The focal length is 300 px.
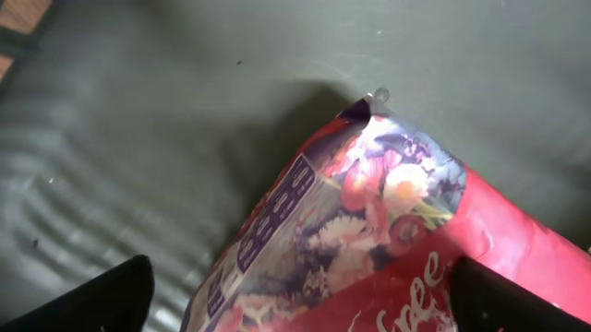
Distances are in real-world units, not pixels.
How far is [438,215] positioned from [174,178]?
10.9 centimetres

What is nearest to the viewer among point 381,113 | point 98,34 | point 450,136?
point 381,113

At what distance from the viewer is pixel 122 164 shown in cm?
13.3

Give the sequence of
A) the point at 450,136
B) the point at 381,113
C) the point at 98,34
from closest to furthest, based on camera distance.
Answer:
the point at 381,113, the point at 98,34, the point at 450,136

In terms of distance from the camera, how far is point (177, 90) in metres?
0.127

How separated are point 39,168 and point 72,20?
65 mm

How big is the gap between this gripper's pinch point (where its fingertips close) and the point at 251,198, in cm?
5.3

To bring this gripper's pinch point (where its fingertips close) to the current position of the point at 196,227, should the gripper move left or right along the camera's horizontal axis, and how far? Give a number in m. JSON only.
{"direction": "left", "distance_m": 0.047}

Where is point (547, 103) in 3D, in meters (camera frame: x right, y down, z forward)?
(0.116, -0.029, 0.138)

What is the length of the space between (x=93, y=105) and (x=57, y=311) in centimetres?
9.3

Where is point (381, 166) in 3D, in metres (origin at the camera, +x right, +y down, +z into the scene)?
(0.023, 0.000, 0.081)

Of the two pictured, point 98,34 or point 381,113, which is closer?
point 381,113

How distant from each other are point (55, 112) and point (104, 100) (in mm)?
20

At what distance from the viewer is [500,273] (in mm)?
88

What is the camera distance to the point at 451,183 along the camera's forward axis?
83 millimetres

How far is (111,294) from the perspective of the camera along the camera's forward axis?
0.075 m

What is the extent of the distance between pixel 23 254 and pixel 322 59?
6.41 inches

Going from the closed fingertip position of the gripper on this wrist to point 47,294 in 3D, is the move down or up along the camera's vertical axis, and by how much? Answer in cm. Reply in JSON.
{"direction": "down", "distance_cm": 2.8}

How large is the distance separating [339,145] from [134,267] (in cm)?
6.8

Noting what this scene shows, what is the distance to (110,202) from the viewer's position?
5.36 inches

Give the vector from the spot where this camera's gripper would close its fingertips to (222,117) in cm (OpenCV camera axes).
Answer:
(-3.2, -5.5, 3.6)

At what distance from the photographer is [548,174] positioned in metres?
0.144

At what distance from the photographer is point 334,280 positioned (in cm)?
8.3

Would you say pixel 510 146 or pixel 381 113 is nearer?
pixel 381 113

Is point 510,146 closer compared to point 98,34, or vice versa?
point 98,34

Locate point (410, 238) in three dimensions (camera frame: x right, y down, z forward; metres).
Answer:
(0.031, 0.020, 0.083)

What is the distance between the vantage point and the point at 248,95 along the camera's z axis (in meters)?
0.130
